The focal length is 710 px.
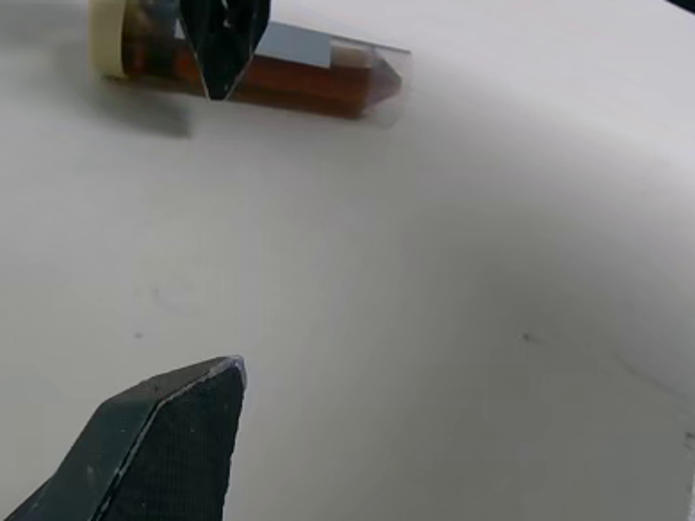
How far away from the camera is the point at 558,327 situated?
0.204 metres

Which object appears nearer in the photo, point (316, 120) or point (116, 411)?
point (116, 411)

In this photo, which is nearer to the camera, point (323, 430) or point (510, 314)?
point (323, 430)

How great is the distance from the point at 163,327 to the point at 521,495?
3.76 inches

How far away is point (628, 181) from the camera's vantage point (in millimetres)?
288

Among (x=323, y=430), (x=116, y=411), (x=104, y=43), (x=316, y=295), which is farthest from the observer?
(x=104, y=43)

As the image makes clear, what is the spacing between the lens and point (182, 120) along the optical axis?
0.851ft

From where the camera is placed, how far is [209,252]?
0.205 meters

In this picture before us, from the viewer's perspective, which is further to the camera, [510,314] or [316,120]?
[316,120]

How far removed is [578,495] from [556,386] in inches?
1.36

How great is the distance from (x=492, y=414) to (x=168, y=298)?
3.48 inches

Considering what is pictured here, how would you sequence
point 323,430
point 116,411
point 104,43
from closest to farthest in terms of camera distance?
point 116,411, point 323,430, point 104,43

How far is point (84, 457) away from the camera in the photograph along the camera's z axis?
0.230ft

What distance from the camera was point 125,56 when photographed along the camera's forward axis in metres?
0.261

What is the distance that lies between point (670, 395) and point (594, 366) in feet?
0.075

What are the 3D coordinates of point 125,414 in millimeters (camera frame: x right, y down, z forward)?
(-23, 16, 76)

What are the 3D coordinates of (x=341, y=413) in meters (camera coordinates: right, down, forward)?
(-0.001, 0.036, 0.165)

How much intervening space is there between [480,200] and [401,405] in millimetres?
107

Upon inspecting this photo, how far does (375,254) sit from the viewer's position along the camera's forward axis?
21.6 cm

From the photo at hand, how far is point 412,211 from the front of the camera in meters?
0.239

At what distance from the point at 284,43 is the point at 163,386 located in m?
0.209

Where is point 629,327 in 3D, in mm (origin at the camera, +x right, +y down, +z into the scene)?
(87, 20, 210)

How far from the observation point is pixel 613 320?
0.211m
